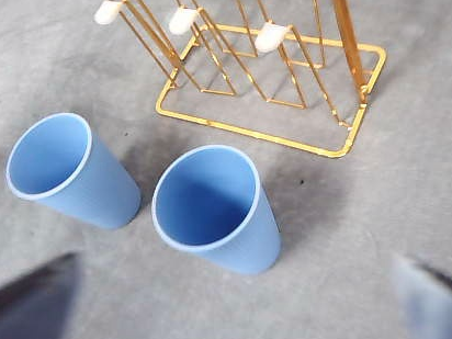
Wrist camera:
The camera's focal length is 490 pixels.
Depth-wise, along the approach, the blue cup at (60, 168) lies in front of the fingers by 13.5 in.
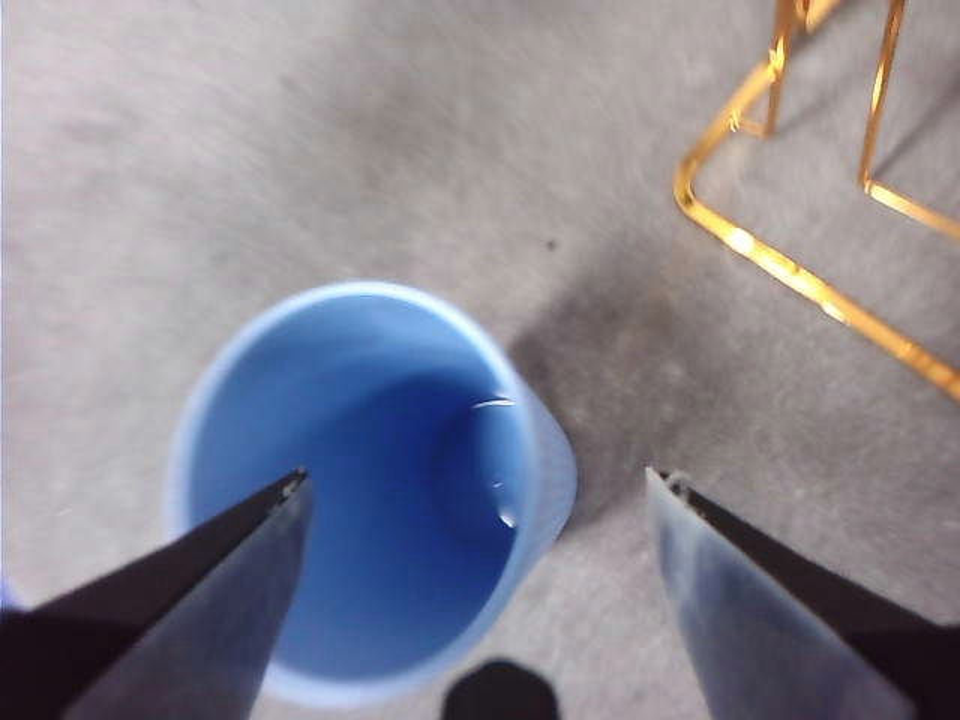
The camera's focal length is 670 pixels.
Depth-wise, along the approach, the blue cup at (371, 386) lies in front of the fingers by 2.8 in.
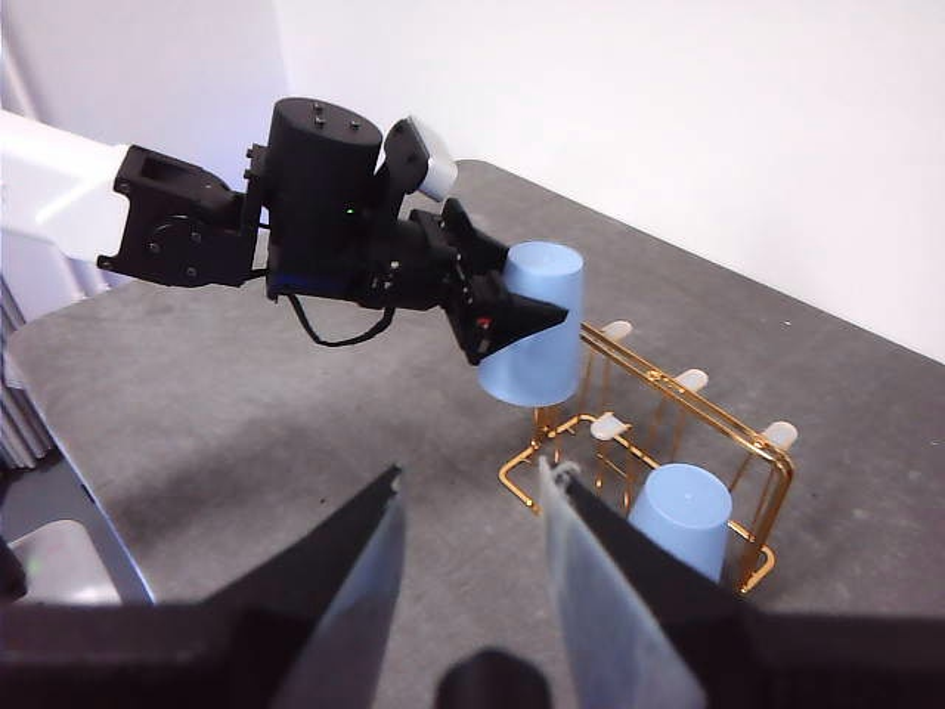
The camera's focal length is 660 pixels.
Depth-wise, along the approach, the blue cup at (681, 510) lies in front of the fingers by 10.3 in.
